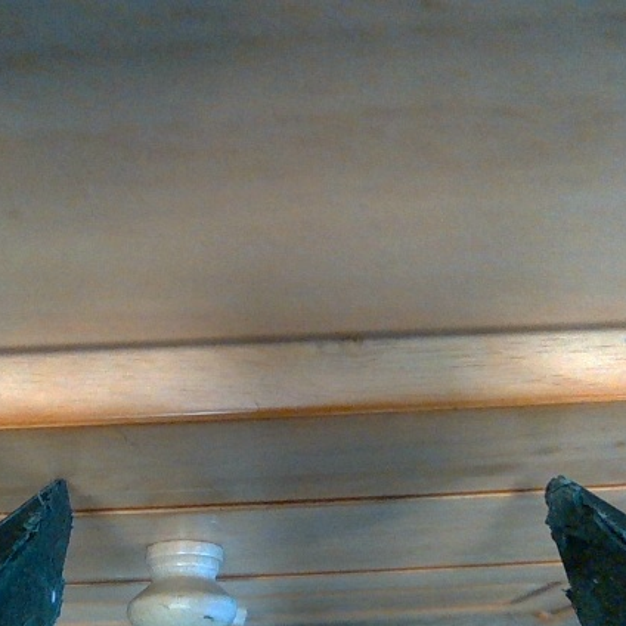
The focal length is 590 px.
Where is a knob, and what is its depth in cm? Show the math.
Location: (180, 592)
Endpoints: (127, 612), (217, 578)
Size in the image = √((217 − 127)² + (612 − 578)²) = 96 px
Real size ≈ 1.9 cm
Distance from the camera = focal length × real size / size in the image = 590 × 1.9 / 96 = 11.7 cm
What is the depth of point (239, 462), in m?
0.088
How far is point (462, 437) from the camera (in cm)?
8.6
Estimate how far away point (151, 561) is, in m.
0.122
